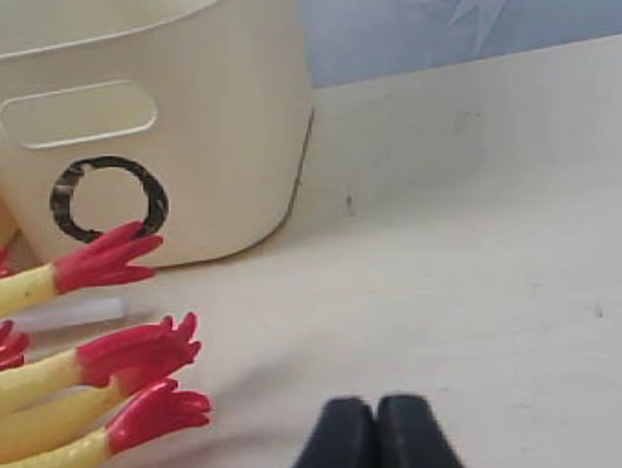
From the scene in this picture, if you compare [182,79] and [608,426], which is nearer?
[608,426]

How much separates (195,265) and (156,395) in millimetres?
147

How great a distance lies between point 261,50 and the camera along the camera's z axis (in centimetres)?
49.9

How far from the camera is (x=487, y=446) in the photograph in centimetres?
35.2

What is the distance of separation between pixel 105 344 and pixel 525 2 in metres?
0.54

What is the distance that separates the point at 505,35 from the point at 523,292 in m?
0.42

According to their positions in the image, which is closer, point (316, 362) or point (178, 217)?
point (316, 362)

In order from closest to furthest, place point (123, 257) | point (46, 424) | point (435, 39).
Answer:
point (46, 424) → point (123, 257) → point (435, 39)

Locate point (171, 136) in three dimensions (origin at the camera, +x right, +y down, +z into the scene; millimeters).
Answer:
(-71, -50, 470)

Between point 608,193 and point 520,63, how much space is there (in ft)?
0.62

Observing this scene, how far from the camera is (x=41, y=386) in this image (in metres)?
0.36

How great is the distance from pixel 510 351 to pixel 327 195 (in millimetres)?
188

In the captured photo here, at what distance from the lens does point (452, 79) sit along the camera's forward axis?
637 mm

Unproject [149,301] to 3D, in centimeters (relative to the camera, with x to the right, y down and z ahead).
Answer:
(-8.7, 3.7, 49.8)

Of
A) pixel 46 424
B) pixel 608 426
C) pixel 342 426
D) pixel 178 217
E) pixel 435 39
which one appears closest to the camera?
pixel 342 426

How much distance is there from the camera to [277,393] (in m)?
0.41

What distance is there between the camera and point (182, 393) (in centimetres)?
38.4

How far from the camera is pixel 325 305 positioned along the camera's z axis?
1.495ft

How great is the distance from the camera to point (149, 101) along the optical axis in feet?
1.52

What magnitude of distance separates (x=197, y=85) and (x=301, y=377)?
6.13 inches

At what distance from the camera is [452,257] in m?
0.46

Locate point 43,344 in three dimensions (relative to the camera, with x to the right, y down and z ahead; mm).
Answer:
(-140, 58, 491)

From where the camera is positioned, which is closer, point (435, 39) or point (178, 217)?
point (178, 217)
